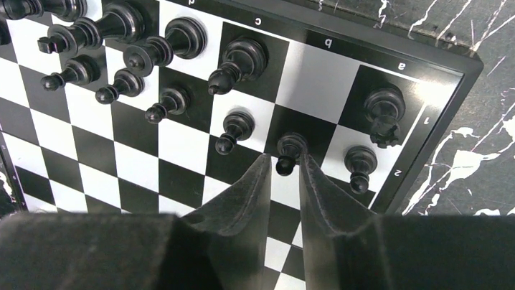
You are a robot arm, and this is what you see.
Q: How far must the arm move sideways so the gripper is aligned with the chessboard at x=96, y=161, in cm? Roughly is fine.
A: Left: 13 cm
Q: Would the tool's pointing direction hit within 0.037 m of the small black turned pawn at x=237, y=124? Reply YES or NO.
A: YES
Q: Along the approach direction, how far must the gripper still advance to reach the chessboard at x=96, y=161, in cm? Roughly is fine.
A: 3 cm
